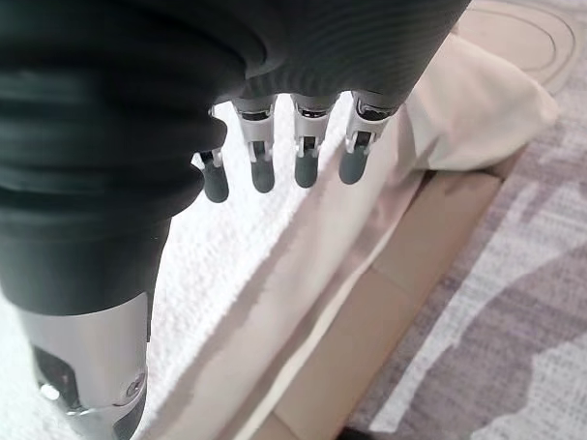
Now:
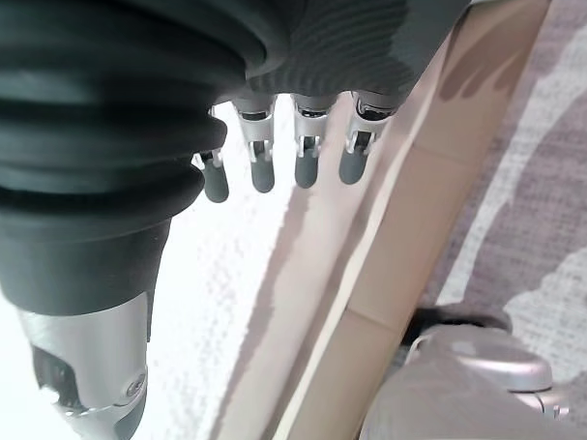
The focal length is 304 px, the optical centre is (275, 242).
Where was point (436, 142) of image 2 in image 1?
[390, 270]
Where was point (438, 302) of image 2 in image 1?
[372, 426]
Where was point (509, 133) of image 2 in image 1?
[461, 276]
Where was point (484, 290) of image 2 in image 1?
[417, 426]
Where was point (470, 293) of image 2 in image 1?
[404, 425]
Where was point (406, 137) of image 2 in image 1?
[365, 259]
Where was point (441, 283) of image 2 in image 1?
[378, 407]
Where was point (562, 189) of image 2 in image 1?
[501, 341]
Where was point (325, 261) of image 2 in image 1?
[260, 358]
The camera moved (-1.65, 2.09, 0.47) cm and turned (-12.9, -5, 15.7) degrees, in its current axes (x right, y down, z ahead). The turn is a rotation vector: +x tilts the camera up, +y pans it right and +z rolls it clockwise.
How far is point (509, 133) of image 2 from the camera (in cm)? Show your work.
Match in image 1: (461, 276)
Lens distortion: small
Corrected for the turn = (461, 276) rotated by (12.9, 5, -15.7) degrees = (496, 148)
Shift in y = 148 - 133 = 15 px
Pixels from centre = 148 - 242 = -94 px
Depth = (focal length * move down - pixels from centre * move ahead) / shift = (304 * 2.09 - (-94) * 0.47) / 15 = (635.36 - (-44.18)) / 15 = 679.54 / 15 = 45.3 cm
